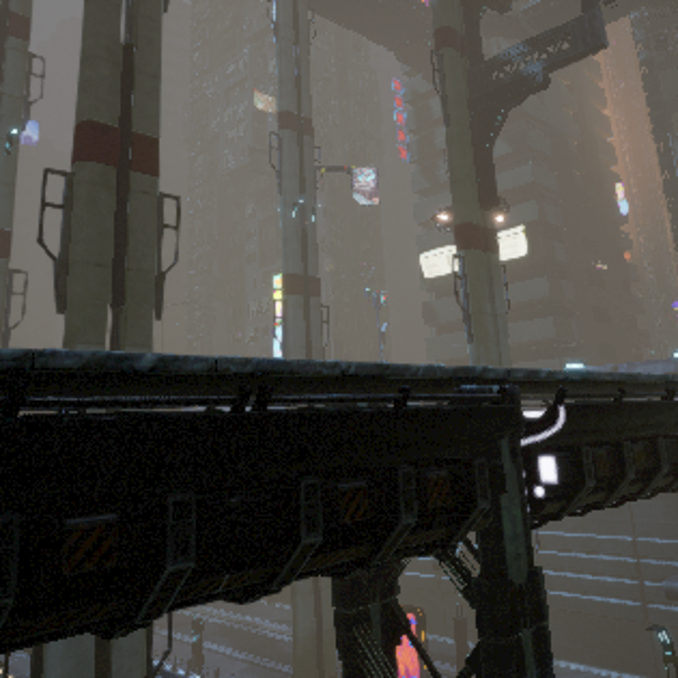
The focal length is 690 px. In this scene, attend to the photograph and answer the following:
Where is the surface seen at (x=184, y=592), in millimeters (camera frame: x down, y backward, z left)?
(1979, -6043, 1260)

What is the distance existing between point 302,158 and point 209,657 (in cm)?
2788

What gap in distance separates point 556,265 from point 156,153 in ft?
138

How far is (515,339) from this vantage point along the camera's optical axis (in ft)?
174

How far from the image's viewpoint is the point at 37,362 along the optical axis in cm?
407

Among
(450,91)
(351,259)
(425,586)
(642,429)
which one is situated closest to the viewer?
(642,429)

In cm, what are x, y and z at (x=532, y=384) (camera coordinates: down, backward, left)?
(61, -1110, -303)

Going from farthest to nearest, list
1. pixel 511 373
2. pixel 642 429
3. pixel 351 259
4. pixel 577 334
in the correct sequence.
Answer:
1. pixel 351 259
2. pixel 577 334
3. pixel 642 429
4. pixel 511 373

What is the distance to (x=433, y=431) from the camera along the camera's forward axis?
7745 millimetres

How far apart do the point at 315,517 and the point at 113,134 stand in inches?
526

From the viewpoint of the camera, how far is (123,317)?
16.7 metres

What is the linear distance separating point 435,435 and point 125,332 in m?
10.8

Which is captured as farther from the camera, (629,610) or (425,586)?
(425,586)

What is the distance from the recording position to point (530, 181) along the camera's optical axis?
52.2m

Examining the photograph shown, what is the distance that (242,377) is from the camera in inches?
266

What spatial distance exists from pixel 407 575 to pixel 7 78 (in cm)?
3527

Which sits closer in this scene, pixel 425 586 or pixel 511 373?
pixel 511 373

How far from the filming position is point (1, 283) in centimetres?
2474

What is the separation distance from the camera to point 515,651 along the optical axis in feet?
30.2

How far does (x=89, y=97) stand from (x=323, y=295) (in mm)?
56385

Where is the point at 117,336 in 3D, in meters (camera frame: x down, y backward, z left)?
(-0.18, -16.31, 5.18)

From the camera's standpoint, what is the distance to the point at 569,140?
59.1 meters

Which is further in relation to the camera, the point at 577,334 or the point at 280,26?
the point at 577,334
